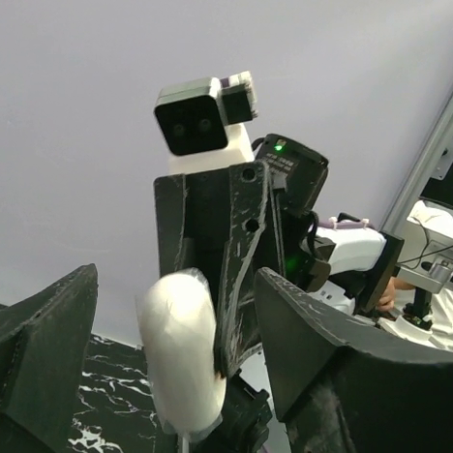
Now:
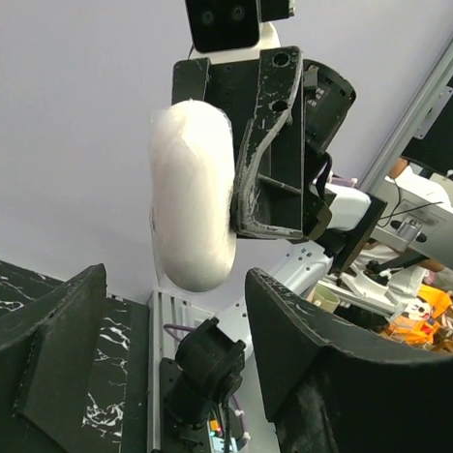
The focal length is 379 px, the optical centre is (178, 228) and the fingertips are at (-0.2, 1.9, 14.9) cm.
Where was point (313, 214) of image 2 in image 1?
[306, 271]
